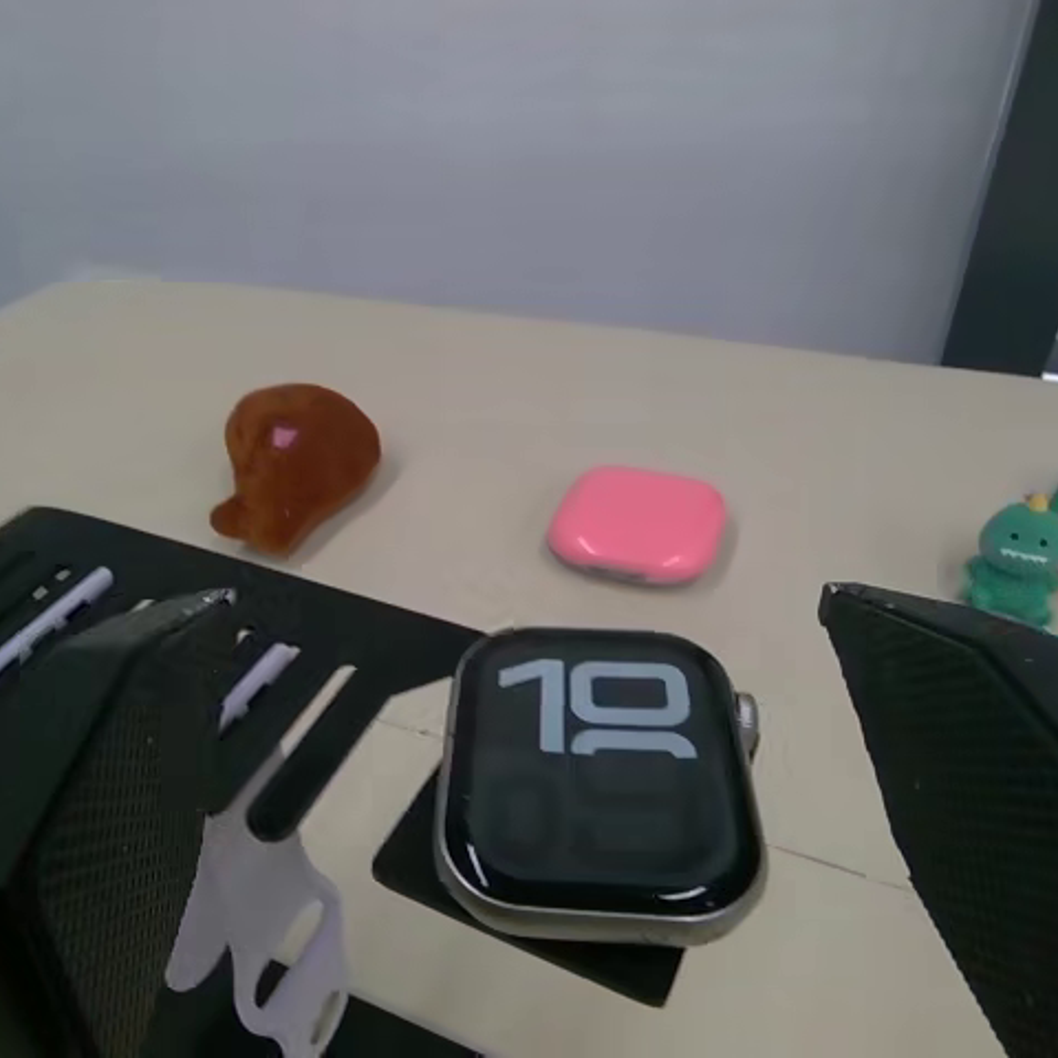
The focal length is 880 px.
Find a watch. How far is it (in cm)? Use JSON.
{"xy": [598, 803], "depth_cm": 9.9}
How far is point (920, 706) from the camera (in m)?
0.085
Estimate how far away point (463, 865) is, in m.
0.095
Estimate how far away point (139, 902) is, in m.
0.073
